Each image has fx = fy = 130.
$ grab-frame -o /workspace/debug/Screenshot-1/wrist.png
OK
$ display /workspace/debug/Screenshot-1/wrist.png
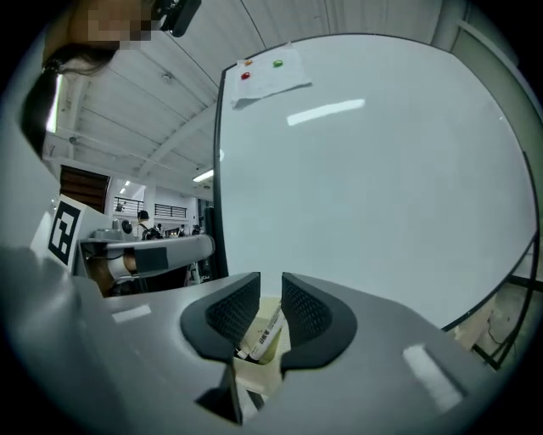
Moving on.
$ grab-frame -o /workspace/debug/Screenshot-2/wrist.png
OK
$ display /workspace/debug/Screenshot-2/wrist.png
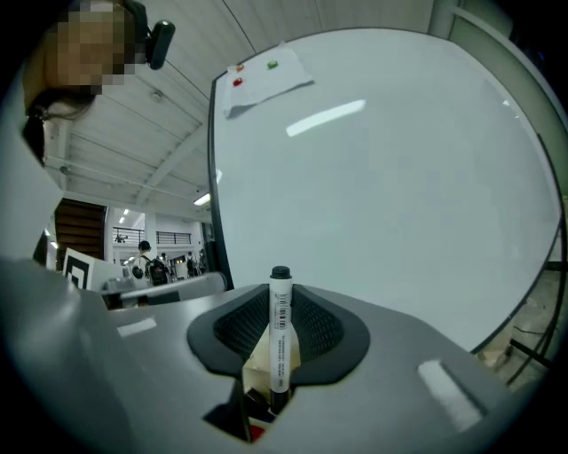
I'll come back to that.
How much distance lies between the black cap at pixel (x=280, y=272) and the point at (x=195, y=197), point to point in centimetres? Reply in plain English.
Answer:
Roughly 336.0 centimetres.
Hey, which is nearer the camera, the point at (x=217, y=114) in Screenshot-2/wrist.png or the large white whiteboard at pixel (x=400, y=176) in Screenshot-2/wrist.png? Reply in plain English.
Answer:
the large white whiteboard at pixel (x=400, y=176) in Screenshot-2/wrist.png
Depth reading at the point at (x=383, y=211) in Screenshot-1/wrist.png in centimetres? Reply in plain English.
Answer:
14.7 centimetres.
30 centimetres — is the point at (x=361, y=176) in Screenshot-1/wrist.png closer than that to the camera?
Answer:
yes
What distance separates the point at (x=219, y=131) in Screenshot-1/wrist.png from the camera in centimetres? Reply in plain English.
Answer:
The camera is 26.1 centimetres from the point at (x=219, y=131) in Screenshot-1/wrist.png.
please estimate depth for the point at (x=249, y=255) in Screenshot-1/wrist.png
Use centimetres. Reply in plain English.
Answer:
About 20.9 centimetres from the camera.
